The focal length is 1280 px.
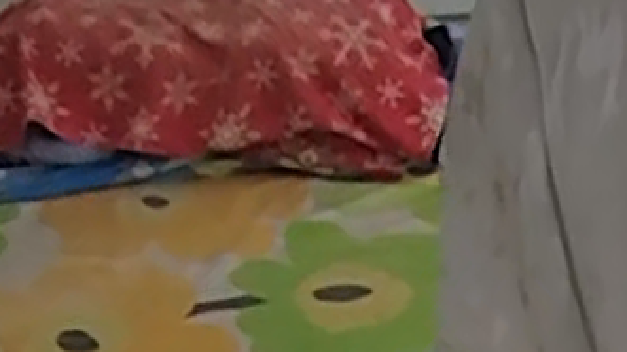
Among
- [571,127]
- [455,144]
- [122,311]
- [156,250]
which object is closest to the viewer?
[571,127]

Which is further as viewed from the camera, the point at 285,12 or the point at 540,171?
the point at 285,12

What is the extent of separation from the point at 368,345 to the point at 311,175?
0.454m

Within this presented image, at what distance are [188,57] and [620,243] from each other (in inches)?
52.70

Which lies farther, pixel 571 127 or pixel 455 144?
pixel 455 144

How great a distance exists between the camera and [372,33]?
1.596 m

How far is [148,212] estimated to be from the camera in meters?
1.521

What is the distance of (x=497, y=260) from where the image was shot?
326 mm

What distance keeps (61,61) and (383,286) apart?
54.6 cm

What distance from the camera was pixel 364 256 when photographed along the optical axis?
1343mm

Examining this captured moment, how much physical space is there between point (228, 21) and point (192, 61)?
74 mm

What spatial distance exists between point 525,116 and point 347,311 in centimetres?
96.6

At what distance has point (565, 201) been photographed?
0.275m

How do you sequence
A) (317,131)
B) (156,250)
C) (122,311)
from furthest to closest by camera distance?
1. (317,131)
2. (156,250)
3. (122,311)

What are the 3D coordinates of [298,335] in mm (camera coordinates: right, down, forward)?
(-14, 150, 1193)

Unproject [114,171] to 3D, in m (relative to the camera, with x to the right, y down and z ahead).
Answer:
(-0.247, -0.006, 1.578)

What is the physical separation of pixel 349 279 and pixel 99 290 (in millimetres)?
260

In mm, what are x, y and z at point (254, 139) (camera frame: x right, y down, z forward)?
(-72, -45, 1553)

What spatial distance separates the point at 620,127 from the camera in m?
0.258

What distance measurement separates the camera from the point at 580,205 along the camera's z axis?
271 millimetres

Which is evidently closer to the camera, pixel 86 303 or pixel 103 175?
pixel 86 303

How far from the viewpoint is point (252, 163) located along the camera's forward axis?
1.605 metres

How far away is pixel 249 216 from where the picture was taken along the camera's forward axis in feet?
4.860
